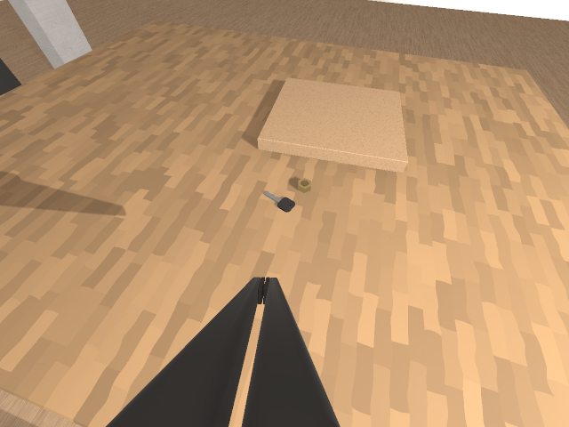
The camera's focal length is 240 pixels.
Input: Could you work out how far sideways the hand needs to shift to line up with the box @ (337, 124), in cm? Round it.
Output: 11 cm to the right, more or less.
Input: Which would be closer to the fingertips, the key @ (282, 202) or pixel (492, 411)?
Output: Pretty sure it's the key @ (282, 202).
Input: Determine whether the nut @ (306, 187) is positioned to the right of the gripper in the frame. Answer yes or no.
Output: Yes
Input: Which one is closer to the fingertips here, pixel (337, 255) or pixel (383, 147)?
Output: The answer is pixel (337, 255).
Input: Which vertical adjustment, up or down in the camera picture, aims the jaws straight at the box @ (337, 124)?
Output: Nudge it up.
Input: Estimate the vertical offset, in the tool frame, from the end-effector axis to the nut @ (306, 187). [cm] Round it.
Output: Target offset 7 cm up.
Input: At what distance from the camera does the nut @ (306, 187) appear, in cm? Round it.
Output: 36 cm, roughly.
